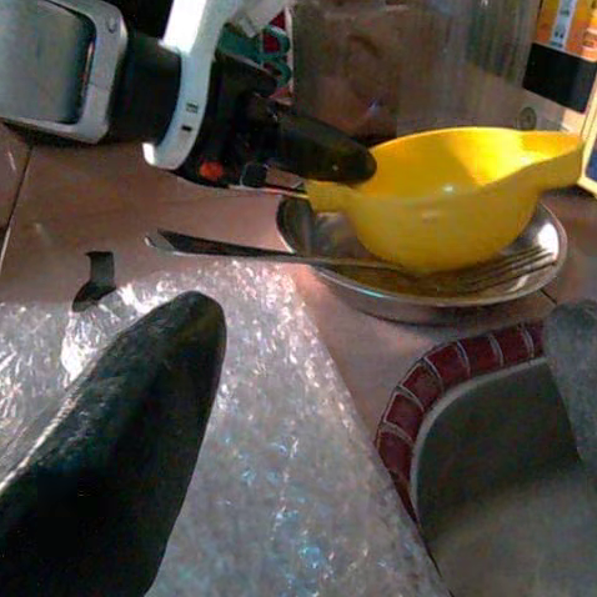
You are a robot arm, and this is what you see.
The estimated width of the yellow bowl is 11.4cm.
